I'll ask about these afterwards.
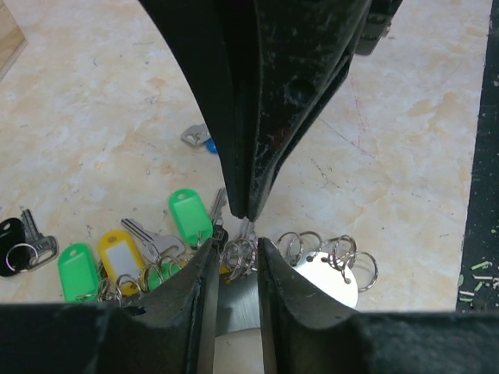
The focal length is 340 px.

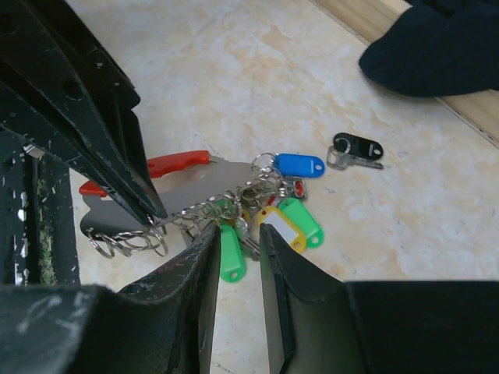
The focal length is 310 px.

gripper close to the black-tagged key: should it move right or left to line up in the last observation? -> right
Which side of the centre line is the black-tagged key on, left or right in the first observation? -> left
